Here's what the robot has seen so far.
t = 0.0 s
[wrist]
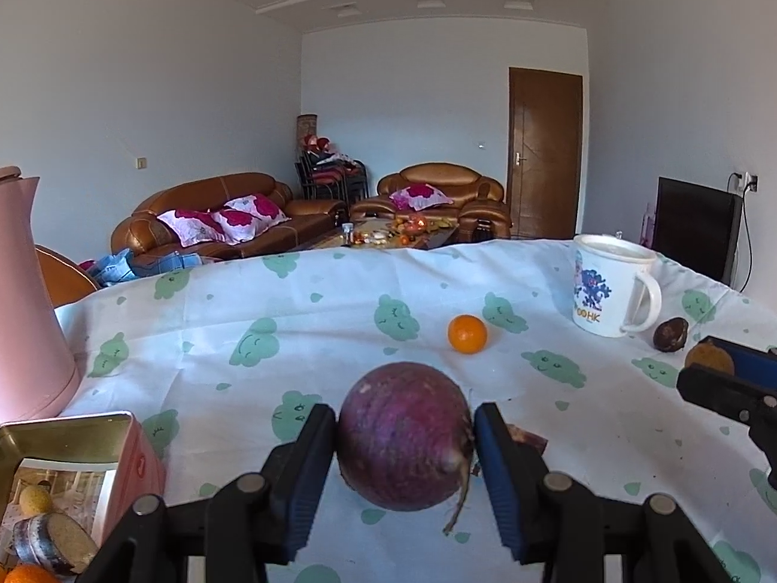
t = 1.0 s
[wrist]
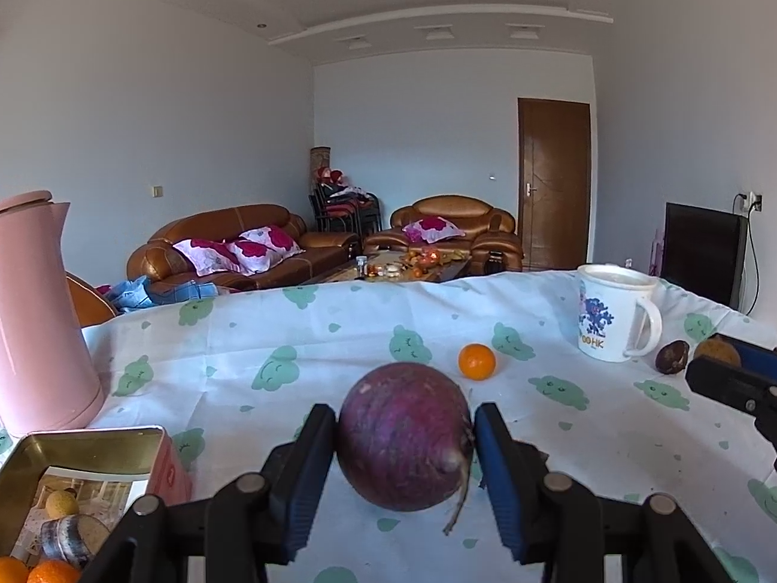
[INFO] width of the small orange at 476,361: 38 mm
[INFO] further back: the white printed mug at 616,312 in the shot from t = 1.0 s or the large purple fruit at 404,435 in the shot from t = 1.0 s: The white printed mug
